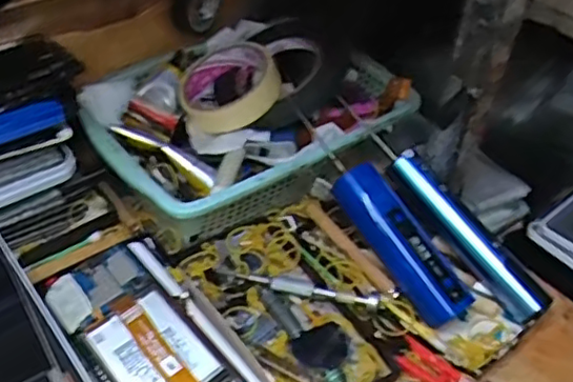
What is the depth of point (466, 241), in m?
0.49
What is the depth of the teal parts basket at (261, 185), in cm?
57.0
